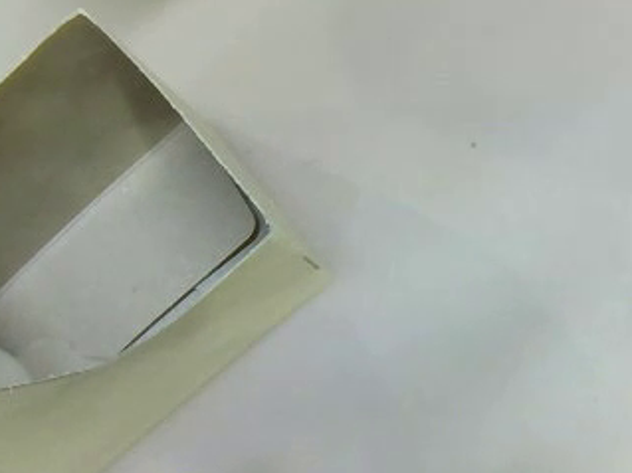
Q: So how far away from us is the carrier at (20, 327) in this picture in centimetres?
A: Approximately 26.4 cm
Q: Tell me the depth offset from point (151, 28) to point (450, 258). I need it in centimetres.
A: Approximately -4.3 cm
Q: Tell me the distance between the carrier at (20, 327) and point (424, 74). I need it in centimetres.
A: Approximately 18.0 cm
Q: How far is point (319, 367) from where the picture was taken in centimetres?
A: Approximately 23.9 cm
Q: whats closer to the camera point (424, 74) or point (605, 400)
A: Point (605, 400)
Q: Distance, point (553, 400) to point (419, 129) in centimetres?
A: Approximately 10.4 cm
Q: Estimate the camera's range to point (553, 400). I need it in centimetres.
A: Approximately 22.1 cm
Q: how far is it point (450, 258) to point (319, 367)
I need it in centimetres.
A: Approximately 5.7 cm
